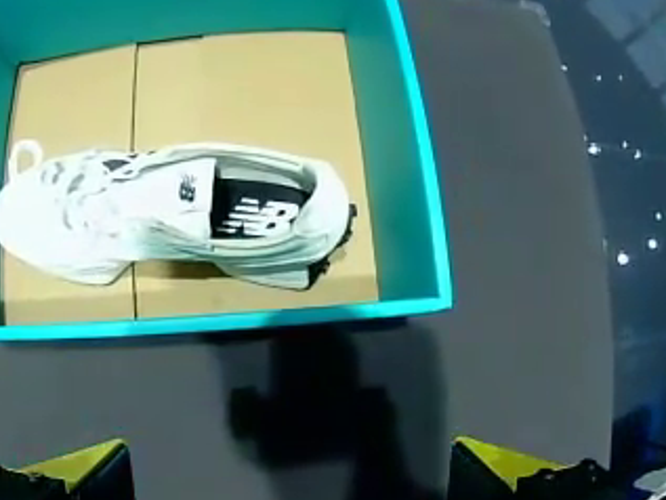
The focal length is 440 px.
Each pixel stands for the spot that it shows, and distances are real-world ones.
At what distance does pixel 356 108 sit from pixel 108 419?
1.193ft

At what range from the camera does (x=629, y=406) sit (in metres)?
1.17

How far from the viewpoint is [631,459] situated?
3.603 feet

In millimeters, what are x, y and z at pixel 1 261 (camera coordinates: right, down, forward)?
(-312, 4, 338)

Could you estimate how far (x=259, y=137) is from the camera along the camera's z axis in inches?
15.50

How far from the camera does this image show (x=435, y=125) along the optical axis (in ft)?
1.41

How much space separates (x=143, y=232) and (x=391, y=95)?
194 millimetres

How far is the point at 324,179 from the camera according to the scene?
0.912ft

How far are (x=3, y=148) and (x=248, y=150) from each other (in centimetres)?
27.9

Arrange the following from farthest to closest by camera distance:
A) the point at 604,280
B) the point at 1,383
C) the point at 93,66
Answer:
the point at 604,280 → the point at 93,66 → the point at 1,383

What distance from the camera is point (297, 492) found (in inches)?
13.71

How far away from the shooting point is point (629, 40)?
1.720ft

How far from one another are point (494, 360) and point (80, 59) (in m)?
0.51

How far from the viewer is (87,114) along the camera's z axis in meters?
0.37

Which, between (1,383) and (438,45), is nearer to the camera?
(1,383)

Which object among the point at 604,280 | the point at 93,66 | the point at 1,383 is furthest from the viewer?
the point at 604,280

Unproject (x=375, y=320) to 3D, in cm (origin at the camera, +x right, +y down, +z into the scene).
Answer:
(3.7, 6.1, 38.5)

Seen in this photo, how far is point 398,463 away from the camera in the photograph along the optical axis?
366mm

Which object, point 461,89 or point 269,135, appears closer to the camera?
point 269,135

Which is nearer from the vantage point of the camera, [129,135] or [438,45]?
[129,135]

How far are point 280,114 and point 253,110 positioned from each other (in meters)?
0.03

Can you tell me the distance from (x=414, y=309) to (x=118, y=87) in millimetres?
347

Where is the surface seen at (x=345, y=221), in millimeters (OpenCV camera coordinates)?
(8, -19, 290)
